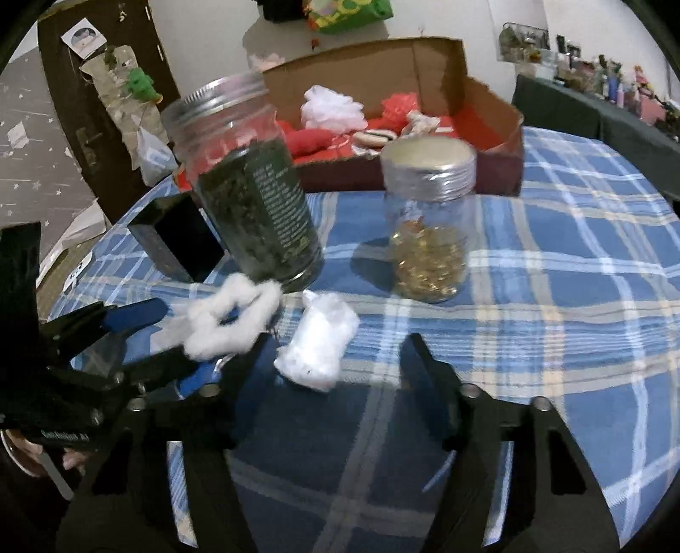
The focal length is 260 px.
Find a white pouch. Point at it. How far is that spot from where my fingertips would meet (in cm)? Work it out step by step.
Where the fingertips would meet: pixel (340, 343), depth ≈ 12.9 cm
White pouch: pixel (317, 345), depth ≈ 11.1 cm
Forward = object depth - fingertip depth = 11.1 - 12.9 = -1.8 cm
Right of the fingertips ≈ -1.0 cm
Down from the fingertips ≈ -0.4 cm
Straight-line distance = √(forward² + right² + down²) = √((-1.8)² + (-1.0)² + (-0.4)²) = 2.1 cm
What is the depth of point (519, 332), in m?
0.10
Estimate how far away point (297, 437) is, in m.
0.10
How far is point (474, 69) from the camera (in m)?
0.78
